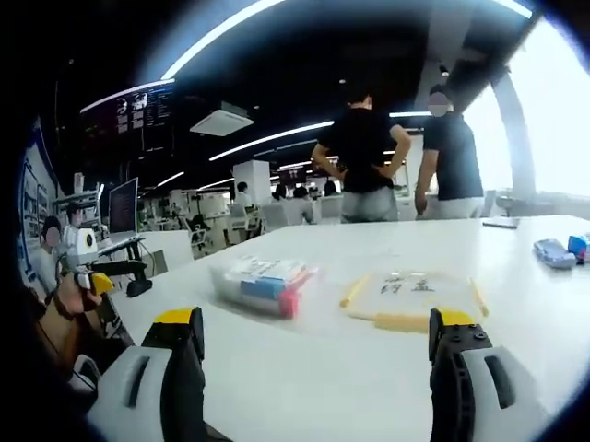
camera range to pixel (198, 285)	0.44 m
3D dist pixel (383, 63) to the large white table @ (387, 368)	3.35 m
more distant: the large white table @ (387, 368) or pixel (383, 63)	pixel (383, 63)
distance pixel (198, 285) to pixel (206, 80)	2.94 m
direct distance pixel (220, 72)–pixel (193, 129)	1.46 m
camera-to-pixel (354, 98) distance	1.17 m
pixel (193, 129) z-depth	2.87 m
